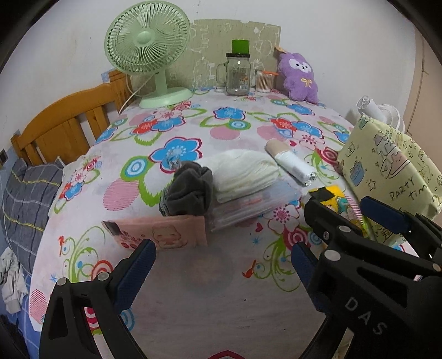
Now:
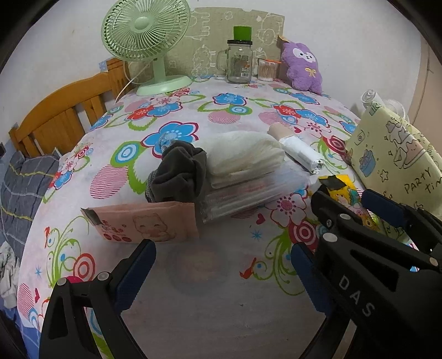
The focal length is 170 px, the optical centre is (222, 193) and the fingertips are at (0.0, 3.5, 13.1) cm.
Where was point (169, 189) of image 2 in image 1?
[182, 205]
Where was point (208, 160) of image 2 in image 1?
[214, 178]
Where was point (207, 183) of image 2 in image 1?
[214, 198]
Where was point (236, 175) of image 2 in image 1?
[238, 191]
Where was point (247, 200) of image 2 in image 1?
[248, 212]
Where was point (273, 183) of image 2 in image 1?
[270, 196]
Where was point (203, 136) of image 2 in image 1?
[207, 153]
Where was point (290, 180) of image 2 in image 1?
[285, 193]
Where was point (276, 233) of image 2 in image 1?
[272, 239]
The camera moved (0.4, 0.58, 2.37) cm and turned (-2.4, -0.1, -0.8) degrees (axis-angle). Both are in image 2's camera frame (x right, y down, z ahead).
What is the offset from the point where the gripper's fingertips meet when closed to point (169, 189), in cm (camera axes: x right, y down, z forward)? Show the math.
Same point in image 1: (182, 205)
Lens distortion: too large to triangulate
Depth by eye ≈ 10.6 cm
Right of the camera ≈ -3.5 cm
Down from the camera ≈ -0.2 cm
Offset = (right, down, depth) − fingertips = (-3.5, -0.2, 10.6) − (0.0, 3.5, 13.1) = (-3.5, -3.7, -2.5) cm
Would closing now pinch that exact spot? no
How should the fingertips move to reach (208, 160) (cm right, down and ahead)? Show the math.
Same point in image 1: (214, 178)
Lens distortion: small
With the camera's turn undone = (214, 178) rotated by (2.4, 0.1, 0.8) degrees = (215, 171)
Shift in y = 171 − 160 = 11 px
Pixels from centre = 171 − 193 = -22 px
Depth = (focal length × move down − pixels from centre × move ahead) / shift = (170 × 0.58 − (-22) × 2.37) / 11 = (98.6 − (-52.14)) / 11 = 150.74 / 11 = 13.7 cm
Right of the camera = (x − centre x) × depth / focal length = (208 − 222) × 13.7 / 170 = -1.1 cm
Down from the camera = (y − centre y) × depth / focal length = (160 − 193) × 13.7 / 170 = -2.7 cm
Offset = (right, down, depth) − fingertips = (-1.1, -2.7, 13.7) − (0.0, 3.5, 13.1) = (-1.1, -6.2, 0.6) cm
Would closing now pinch that exact spot? no
